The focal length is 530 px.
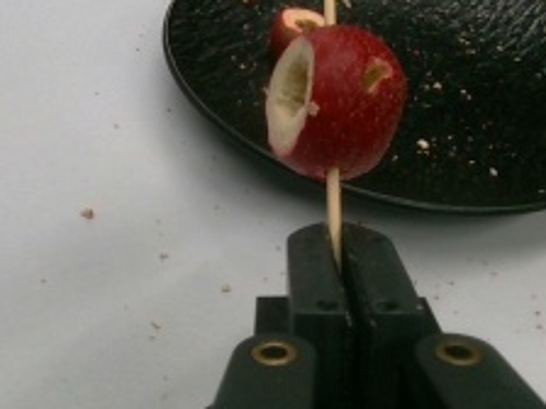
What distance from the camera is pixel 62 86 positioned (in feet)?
0.76

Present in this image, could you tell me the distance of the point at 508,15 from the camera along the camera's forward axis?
0.28m

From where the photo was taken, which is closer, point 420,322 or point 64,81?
point 420,322

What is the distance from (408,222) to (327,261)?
0.11 meters

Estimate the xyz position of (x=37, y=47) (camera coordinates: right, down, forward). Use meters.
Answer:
(-0.108, -0.072, 0.249)

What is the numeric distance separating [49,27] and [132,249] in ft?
0.47

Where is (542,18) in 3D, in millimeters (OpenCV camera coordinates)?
(140, -97, 279)

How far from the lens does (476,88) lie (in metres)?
0.25

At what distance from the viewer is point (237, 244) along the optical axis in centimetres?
18.1

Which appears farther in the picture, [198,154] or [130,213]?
[198,154]

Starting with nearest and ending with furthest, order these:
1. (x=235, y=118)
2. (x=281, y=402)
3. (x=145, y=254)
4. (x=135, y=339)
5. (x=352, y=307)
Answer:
(x=281, y=402) → (x=352, y=307) → (x=135, y=339) → (x=145, y=254) → (x=235, y=118)

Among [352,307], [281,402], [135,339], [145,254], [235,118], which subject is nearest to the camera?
[281,402]

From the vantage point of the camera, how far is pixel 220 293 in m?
0.17

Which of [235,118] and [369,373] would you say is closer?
[369,373]

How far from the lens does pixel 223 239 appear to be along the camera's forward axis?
0.18 metres

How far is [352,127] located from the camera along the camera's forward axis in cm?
8.6

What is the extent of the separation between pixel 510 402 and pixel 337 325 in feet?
0.09

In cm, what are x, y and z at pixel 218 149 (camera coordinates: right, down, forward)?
(-2.2, -2.2, 21.3)

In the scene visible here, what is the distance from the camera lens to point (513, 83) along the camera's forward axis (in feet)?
0.82

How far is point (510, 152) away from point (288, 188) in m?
0.09

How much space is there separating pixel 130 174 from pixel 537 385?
6.10 inches

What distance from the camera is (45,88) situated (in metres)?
0.23

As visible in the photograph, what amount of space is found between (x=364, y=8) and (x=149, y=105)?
13.0 centimetres
